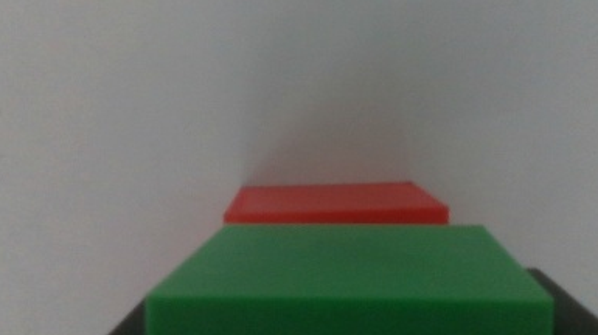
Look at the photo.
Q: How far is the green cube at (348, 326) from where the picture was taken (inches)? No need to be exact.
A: About 4 inches.
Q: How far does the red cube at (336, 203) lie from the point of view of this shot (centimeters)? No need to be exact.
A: About 18 centimeters.
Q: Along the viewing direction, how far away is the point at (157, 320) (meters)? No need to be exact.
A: About 0.10 meters.
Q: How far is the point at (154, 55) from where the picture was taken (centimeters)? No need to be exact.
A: About 20 centimeters.
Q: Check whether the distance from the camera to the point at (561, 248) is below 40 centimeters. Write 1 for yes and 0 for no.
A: 1
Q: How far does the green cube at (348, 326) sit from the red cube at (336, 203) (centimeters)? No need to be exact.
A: About 9 centimeters.
